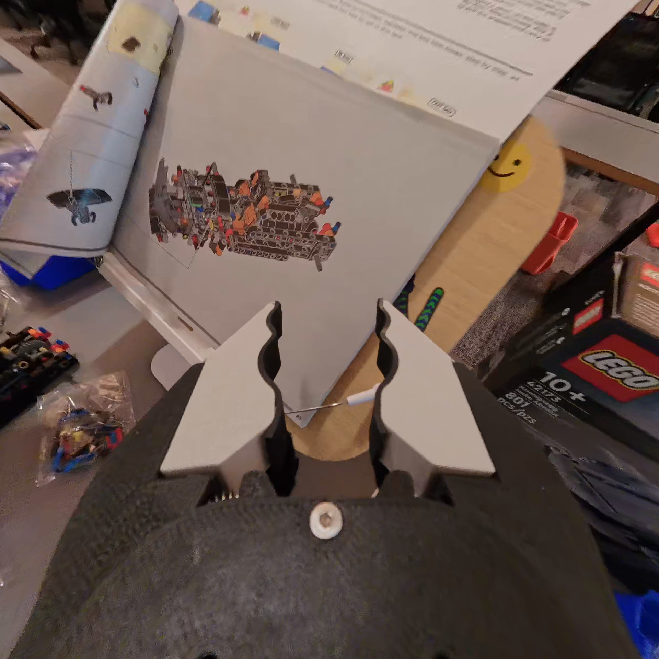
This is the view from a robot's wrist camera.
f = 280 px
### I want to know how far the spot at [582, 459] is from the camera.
Approx. 224mm.

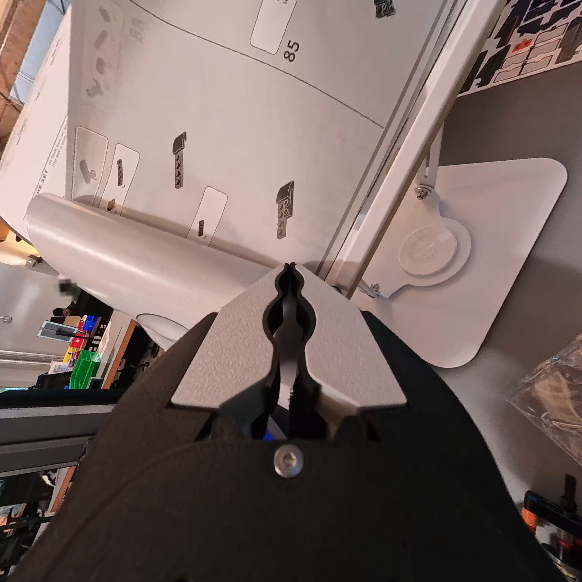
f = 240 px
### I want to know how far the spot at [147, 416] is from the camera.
Approx. 61mm.

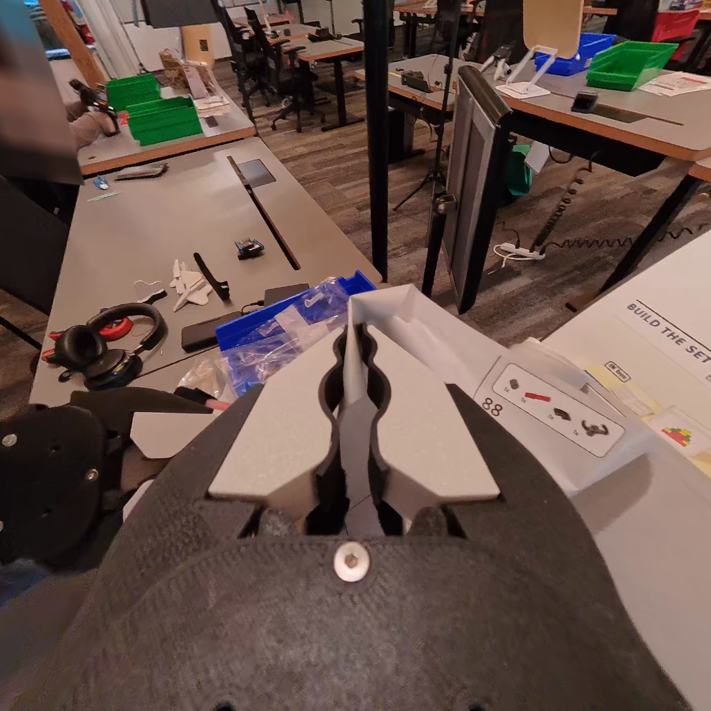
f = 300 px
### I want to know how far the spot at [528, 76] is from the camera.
Approx. 1505mm.

